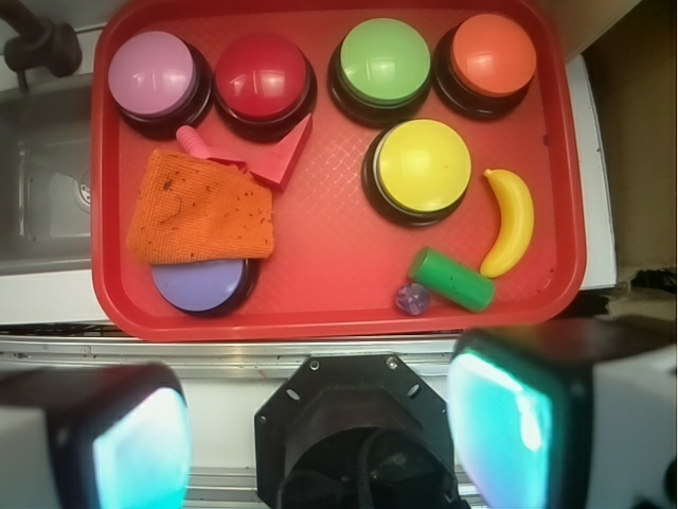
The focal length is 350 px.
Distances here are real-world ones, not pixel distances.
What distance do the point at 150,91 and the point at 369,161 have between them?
0.182m

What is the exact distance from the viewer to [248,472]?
0.933 ft

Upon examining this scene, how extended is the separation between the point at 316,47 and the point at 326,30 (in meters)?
0.019

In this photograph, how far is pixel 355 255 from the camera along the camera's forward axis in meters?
0.294

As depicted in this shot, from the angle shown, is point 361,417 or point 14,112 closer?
point 361,417

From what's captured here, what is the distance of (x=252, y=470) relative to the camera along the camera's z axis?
0.934 ft

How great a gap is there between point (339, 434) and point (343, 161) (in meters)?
0.208

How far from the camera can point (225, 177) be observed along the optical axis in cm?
24.7

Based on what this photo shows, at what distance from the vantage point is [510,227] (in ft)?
0.902

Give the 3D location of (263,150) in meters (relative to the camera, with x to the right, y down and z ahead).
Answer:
(-0.049, -0.092, 0.293)

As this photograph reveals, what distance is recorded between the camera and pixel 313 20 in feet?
0.983

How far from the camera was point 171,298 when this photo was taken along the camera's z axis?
0.882ft

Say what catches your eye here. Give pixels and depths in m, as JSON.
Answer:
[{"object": "small curved yellow banana", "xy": [510, 221], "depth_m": 0.276}, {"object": "yellow button", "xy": [422, 165], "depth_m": 0.260}, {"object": "red tray", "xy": [339, 317], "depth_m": 0.284}, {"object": "small purple ball", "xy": [411, 298], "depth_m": 0.273}, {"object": "green cylinder", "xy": [452, 279], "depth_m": 0.267}, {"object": "orange cloth", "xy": [201, 208], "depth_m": 0.239}]

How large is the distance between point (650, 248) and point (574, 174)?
3.66 inches

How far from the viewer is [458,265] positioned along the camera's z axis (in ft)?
0.889

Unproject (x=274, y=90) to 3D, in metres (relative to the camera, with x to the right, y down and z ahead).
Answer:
(-0.036, -0.130, 0.265)

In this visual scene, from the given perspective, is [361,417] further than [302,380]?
No
